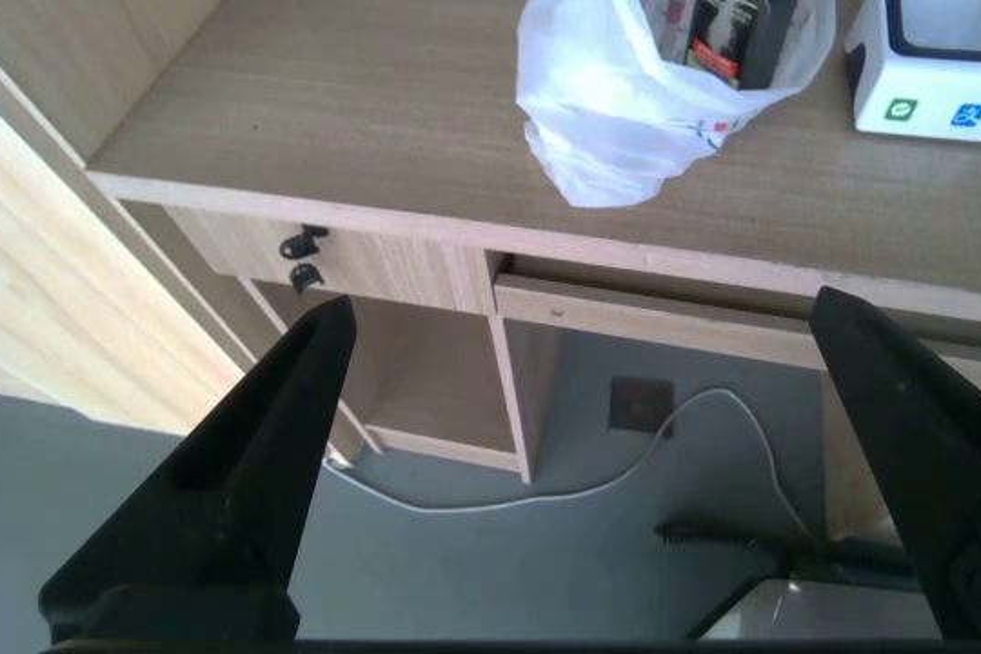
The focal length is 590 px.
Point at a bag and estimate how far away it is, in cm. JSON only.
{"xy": [636, 115], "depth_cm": 36.2}
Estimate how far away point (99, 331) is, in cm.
71.0
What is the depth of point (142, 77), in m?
0.512
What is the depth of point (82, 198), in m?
0.485
